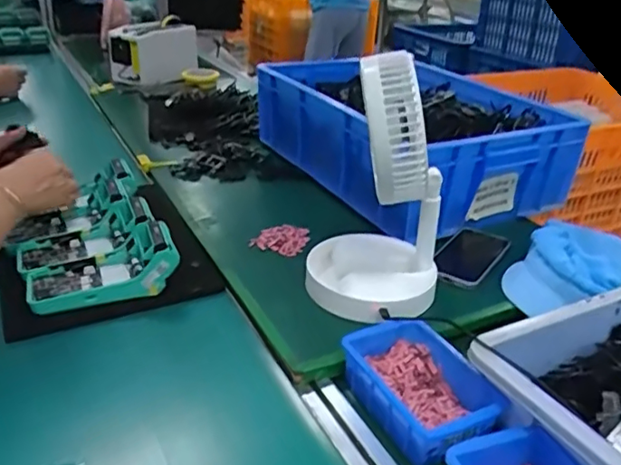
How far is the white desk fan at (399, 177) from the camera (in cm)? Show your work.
Edge pixels: (382, 53), (369, 323)
True span ≈ 30.4 cm
Span in pixels = √((382 - 369)² + (323 - 53)²) = 270 px
Focal length ≈ 580 px
Distance = focal length · true span / span in pixels = 580 · 30.4 / 270 = 65.3 cm
